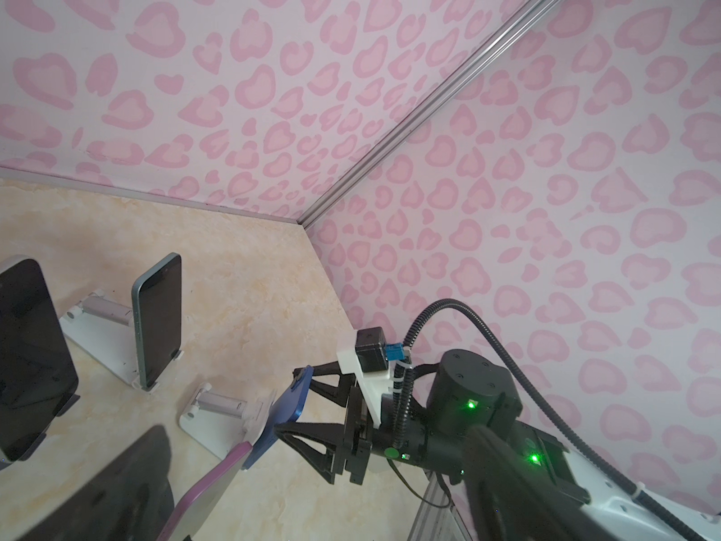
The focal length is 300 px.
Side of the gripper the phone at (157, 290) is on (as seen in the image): left
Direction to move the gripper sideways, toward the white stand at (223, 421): left.
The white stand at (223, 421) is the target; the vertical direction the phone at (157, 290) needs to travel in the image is down.
